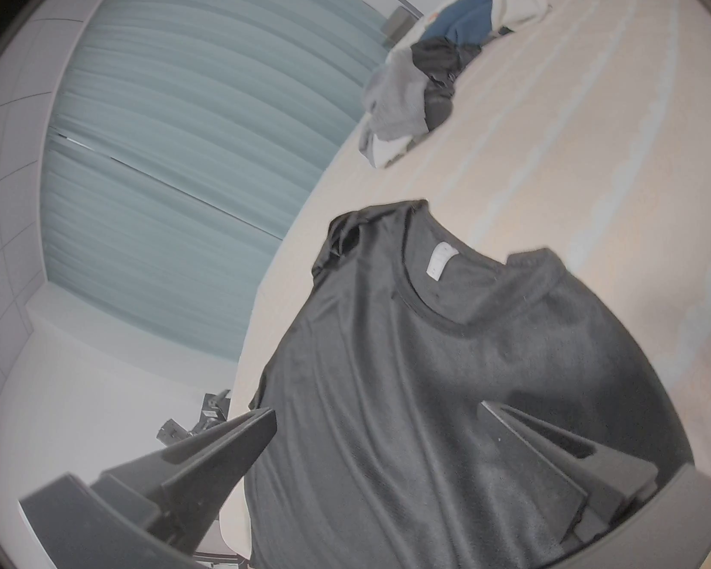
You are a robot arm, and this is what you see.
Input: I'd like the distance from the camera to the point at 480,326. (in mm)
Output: 126
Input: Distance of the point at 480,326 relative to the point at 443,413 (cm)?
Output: 6.0
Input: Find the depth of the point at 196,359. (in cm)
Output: 207.9
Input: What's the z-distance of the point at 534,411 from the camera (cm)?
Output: 7.7
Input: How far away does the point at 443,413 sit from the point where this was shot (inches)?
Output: 4.7
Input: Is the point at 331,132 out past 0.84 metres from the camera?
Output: yes
